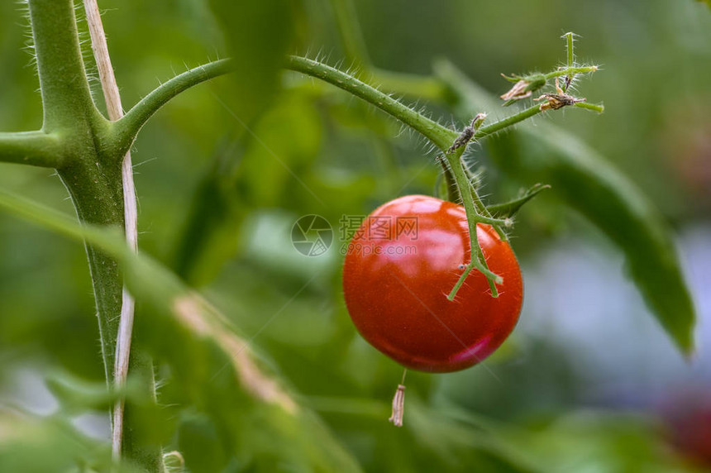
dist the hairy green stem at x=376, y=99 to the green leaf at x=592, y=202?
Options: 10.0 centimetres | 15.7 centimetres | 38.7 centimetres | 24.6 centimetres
10.0 centimetres
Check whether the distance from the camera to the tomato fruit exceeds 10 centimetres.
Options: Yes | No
Yes
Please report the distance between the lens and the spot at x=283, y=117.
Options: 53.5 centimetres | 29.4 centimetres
29.4 centimetres
